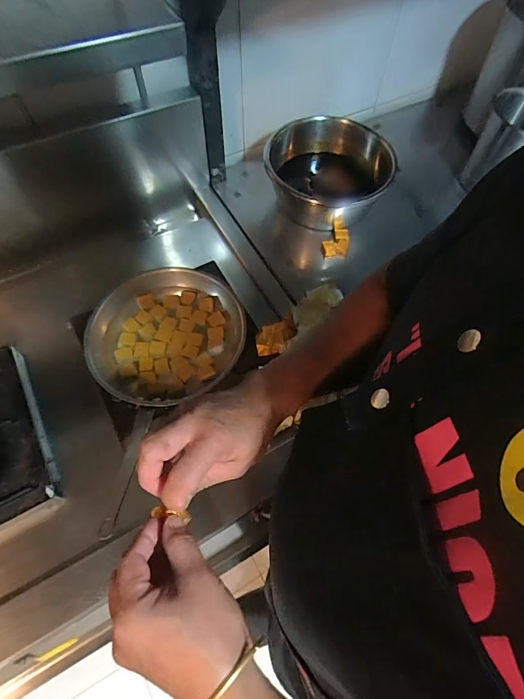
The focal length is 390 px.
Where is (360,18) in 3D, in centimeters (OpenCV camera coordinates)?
(22.2, -74.3, 86.3)

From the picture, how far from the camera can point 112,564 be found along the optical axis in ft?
1.879

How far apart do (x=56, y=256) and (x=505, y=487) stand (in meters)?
0.925

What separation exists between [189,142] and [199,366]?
0.502 m

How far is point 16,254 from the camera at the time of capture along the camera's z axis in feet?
2.766

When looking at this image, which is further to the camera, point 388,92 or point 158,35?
point 388,92

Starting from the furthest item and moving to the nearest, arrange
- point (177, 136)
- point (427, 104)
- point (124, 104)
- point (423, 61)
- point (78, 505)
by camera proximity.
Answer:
point (427, 104)
point (423, 61)
point (177, 136)
point (124, 104)
point (78, 505)

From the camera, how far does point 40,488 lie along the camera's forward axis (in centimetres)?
59.9

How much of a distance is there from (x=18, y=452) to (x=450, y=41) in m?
1.404

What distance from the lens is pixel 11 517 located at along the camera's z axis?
58.4cm

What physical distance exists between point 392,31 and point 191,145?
0.595 metres

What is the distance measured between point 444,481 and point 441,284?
263 millimetres

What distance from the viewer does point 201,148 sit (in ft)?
2.779

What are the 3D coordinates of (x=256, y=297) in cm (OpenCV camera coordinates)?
(-1.3, -11.9, 88.2)

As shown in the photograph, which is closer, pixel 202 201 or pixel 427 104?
pixel 202 201

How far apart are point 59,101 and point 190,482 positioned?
0.681 metres

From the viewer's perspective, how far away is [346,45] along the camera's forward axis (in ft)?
3.000

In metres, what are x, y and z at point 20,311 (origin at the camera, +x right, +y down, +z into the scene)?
(-0.506, -0.079, 0.826)

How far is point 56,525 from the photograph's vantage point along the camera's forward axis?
0.598 metres

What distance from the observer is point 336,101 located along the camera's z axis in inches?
43.46

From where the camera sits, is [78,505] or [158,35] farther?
[78,505]

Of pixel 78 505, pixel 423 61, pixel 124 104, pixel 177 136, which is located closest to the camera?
pixel 78 505

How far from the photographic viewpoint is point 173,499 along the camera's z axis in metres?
0.315
